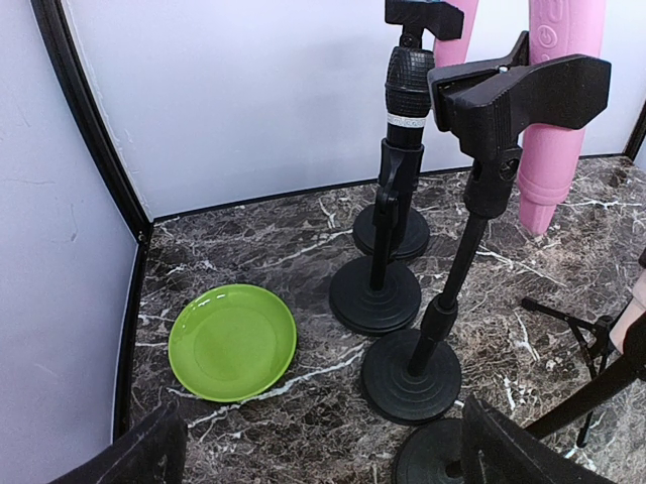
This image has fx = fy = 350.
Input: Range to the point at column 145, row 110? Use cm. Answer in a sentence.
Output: In camera coordinates, the point at column 145, row 110 has a depth of 44.1 centimetres.
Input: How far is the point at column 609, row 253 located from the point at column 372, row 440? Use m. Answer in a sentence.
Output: The direct distance between the point at column 609, row 253 and the point at column 372, row 440 works out to 0.479 metres.
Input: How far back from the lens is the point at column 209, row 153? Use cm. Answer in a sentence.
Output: The range from the camera to the point at column 209, row 153 is 51.2 centimetres.
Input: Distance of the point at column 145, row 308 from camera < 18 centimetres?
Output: no
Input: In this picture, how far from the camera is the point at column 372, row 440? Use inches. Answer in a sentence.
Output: The point at column 372, row 440 lies at roughly 11.8 inches from the camera.
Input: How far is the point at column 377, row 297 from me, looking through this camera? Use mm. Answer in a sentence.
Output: The z-distance from the camera to the point at column 377, row 297 is 395 millimetres.
